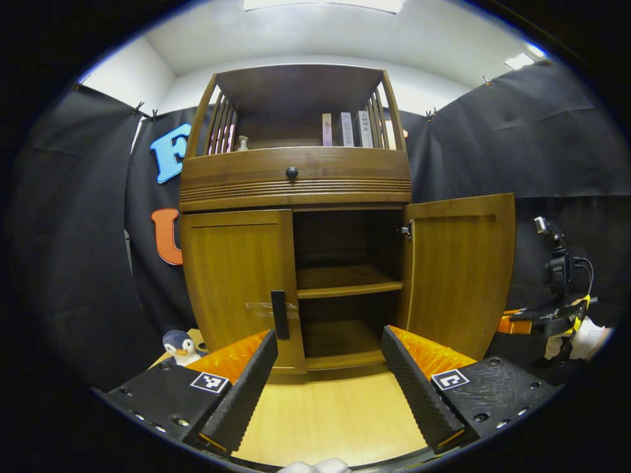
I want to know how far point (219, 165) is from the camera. 41.6 centimetres
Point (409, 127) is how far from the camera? 102.8 centimetres
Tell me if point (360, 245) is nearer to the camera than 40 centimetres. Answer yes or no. no
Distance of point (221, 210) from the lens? 42.2 centimetres
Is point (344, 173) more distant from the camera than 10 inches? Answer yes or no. yes
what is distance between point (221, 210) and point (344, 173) 28.0 centimetres
